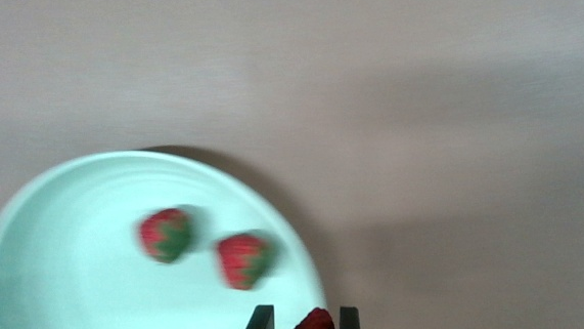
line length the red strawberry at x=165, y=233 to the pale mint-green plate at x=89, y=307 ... 97 mm
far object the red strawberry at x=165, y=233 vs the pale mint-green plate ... the pale mint-green plate
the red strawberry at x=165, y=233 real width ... 27 mm
